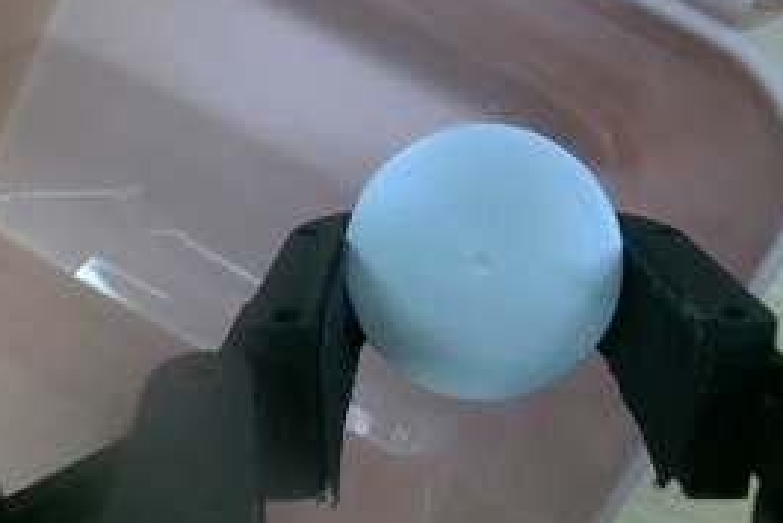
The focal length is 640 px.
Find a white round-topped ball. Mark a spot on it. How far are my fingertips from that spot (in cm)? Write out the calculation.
Where the fingertips would meet: pixel (472, 264), depth ≈ 11.2 cm
White round-topped ball: pixel (486, 237), depth ≈ 8.3 cm
Ahead = object depth - fingertip depth = 8.3 - 11.2 = -2.9 cm
Right of the fingertips ≈ 0.0 cm
Down from the fingertips ≈ -0.5 cm
Distance = sqrt(ahead^2 + right^2 + down^2) = sqrt((-2.9)^2 + 0.0^2 + (-0.5)^2) = 2.9 cm
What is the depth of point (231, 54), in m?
0.232
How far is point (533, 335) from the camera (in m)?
0.082
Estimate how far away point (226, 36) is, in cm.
23.1
